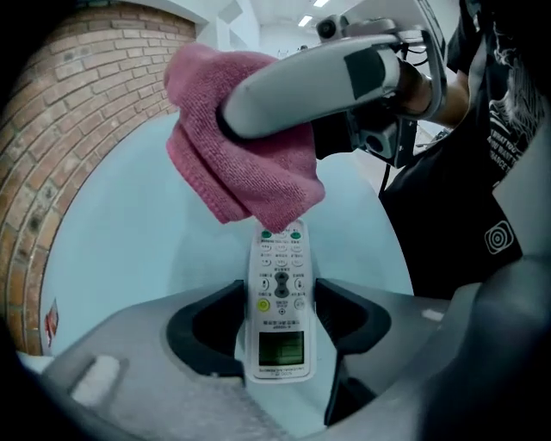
(1) Is the spot at [355, 184] more distant from the camera than 10 cm? Reply YES or NO.
Solution: YES
(2) Find the depth of the white remote control at [281, 310].
Solution: 6.1 cm
(3) Work out how far the cloth at [237, 163] is from the camera's viewpoint.
Solution: 6.6 cm
